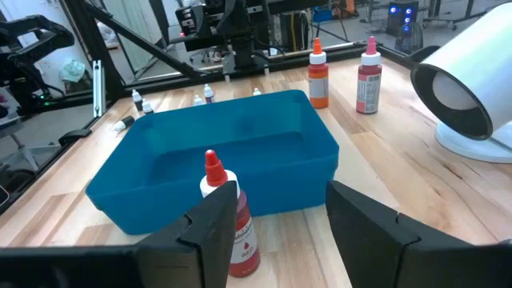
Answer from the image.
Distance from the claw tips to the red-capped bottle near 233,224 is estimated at 2.6 cm.
